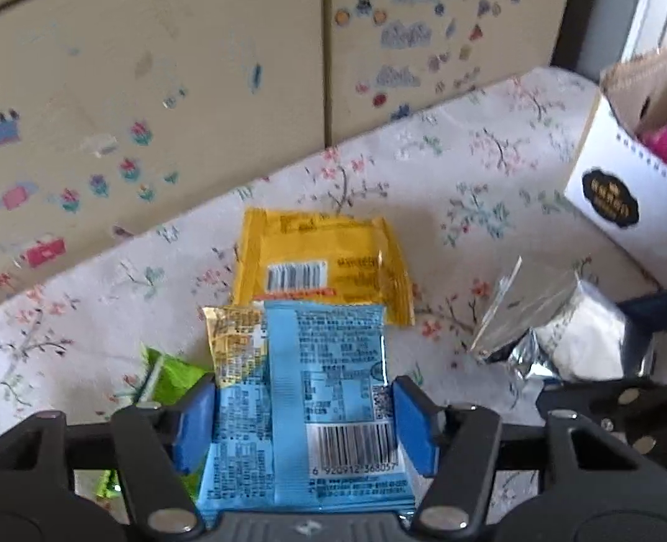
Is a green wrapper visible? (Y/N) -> Y
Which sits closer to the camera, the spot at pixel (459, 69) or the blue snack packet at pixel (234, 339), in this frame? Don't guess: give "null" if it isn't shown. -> the blue snack packet at pixel (234, 339)
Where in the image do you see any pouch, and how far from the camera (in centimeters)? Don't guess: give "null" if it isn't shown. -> (549, 330), 16.4 cm
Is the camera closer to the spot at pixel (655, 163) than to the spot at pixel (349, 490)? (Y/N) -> N
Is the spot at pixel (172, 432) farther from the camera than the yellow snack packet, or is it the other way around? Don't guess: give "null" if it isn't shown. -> the yellow snack packet
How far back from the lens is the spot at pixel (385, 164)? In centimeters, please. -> 28.5 cm
